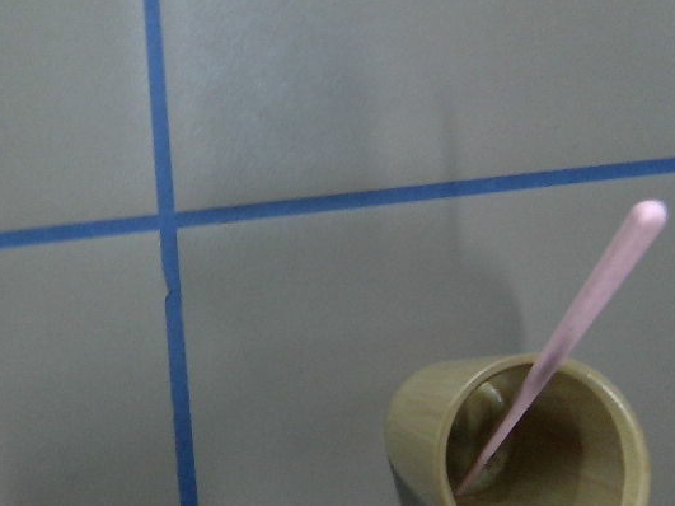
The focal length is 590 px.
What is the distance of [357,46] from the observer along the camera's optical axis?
387 mm

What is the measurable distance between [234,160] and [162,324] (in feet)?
0.36

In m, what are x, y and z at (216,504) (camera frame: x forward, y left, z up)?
(0.321, 0.067, -0.139)

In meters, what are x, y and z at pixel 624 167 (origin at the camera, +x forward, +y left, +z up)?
(0.383, -0.185, 0.055)

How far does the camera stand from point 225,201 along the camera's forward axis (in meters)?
0.36

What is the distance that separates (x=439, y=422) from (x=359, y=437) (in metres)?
0.12

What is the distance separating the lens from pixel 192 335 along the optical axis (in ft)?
1.11

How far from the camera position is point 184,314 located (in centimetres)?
34.2

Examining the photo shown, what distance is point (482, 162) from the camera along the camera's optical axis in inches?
14.84

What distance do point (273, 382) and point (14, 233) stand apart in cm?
17.6

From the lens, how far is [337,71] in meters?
0.38

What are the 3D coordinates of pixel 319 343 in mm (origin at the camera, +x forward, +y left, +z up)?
(344, 11, -53)

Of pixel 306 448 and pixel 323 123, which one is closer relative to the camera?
pixel 306 448

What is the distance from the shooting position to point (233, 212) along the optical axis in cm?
35.7

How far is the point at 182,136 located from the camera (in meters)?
0.36

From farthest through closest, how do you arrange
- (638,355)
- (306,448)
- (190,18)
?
(190,18)
(638,355)
(306,448)

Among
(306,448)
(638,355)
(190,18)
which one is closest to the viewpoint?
(306,448)

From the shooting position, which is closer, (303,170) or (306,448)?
(306,448)

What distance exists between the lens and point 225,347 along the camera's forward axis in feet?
1.11

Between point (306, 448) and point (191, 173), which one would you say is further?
point (191, 173)

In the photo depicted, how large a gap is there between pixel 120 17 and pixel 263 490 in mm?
305

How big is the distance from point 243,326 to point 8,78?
214 mm

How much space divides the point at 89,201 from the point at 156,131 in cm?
5.9
